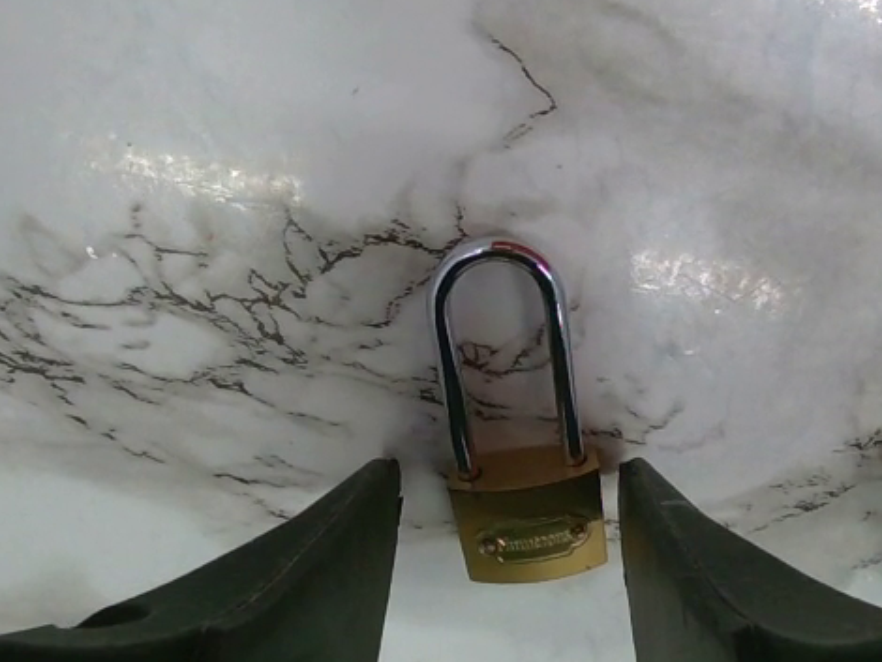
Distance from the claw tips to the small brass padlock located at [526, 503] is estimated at 7 millimetres.
